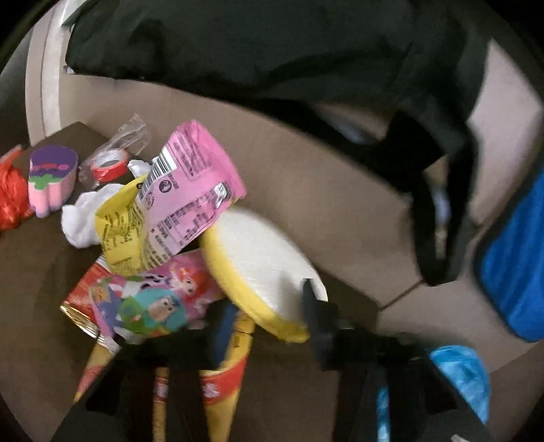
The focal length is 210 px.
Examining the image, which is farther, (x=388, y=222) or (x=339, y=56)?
(x=388, y=222)

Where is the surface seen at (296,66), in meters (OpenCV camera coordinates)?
(0.016, -0.104, 0.103)

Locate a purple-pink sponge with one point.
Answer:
[51, 180]

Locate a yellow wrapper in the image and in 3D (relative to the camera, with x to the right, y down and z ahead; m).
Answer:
(122,234), at (-0.083, 0.002, 0.097)

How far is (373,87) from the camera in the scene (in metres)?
0.089

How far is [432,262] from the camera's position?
10.9cm

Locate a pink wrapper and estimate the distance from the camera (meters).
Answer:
[190,183], 0.090 meters

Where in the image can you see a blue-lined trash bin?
(459,377)

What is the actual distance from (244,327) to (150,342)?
7.9 centimetres

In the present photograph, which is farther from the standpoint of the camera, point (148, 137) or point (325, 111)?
point (148, 137)

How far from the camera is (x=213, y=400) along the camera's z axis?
0.094 metres

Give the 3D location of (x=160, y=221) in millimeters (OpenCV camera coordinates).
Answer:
(-51, -4, 88)

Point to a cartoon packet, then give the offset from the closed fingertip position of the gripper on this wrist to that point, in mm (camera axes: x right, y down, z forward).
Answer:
(153, 302), offset (-66, 4, -31)

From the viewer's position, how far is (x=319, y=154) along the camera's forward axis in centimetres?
14.2

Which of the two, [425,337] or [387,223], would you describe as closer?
[387,223]

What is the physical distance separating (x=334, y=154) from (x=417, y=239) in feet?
0.277

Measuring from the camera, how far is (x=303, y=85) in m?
0.111

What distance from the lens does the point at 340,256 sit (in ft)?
0.600

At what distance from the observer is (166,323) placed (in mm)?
97

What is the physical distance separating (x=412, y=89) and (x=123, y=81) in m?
0.309

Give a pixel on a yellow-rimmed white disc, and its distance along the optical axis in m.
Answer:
[261, 268], 0.124 m

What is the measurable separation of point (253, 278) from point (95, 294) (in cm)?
9.5

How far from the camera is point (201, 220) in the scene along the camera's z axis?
0.337 ft
